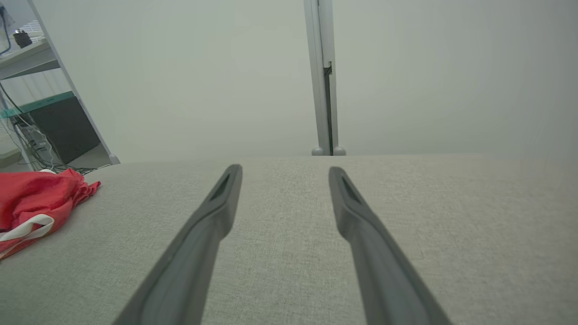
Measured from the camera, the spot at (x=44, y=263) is 27.1 cm away.
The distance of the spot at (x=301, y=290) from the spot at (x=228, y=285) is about 7.1 cm.
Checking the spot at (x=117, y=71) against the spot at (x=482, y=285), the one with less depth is the spot at (x=482, y=285).
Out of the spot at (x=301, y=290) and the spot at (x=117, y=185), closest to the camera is the spot at (x=301, y=290).
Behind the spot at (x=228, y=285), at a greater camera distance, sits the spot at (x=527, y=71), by 27.1 cm.
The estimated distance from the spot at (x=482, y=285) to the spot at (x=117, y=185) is 58.1 cm.
